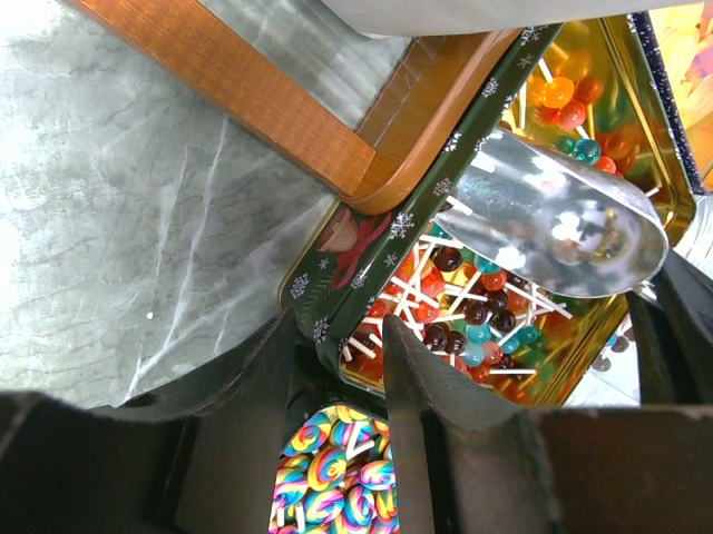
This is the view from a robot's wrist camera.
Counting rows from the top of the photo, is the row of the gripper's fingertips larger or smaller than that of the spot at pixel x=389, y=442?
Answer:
The row number is smaller for the gripper's fingertips.
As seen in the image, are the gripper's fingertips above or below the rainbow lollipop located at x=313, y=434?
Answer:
In the image, the gripper's fingertips are above the rainbow lollipop located at x=313, y=434.
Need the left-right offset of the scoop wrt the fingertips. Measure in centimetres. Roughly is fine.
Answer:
Estimate: 9 centimeters to the right.
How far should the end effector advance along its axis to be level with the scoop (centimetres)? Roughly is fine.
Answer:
5 centimeters.
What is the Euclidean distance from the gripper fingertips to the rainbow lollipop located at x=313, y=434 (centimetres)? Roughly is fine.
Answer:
About 10 centimeters.
